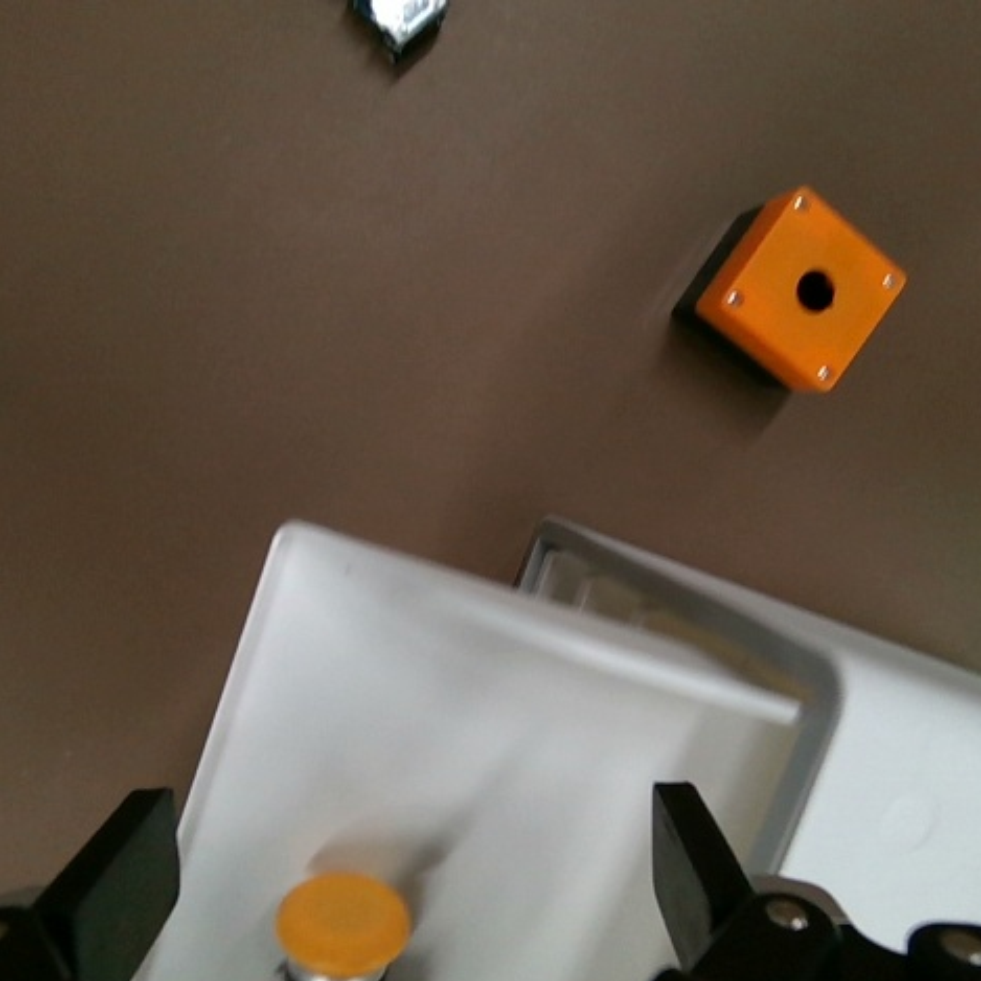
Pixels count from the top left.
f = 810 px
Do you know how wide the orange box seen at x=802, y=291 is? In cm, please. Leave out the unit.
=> 8.5
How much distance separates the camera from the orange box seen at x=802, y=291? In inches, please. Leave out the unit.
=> 16.5
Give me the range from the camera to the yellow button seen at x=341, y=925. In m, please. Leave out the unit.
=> 0.232
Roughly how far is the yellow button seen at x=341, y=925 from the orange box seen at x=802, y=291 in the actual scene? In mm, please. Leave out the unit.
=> 365
